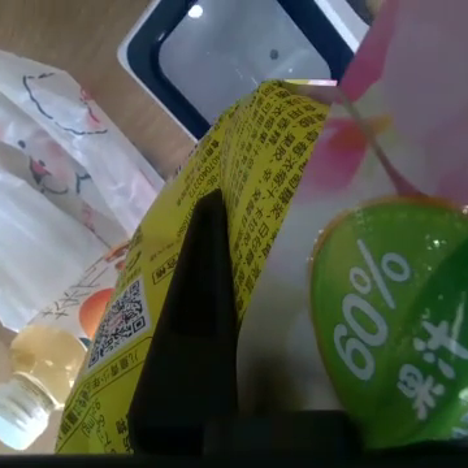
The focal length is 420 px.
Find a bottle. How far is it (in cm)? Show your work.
Position in the image: (48, 349)
Edge pixels: (2, 441), (98, 261)
Apparent size = √((98 - 2)² + (441 - 261)²) = 204 px
Actual size ≈ 13.2 cm
Depth = focal length × actual size / apparent size = 420 × 13.2 / 204 = 27.2 cm
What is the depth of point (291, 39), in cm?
16.5
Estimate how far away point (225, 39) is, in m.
0.175
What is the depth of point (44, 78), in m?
0.253
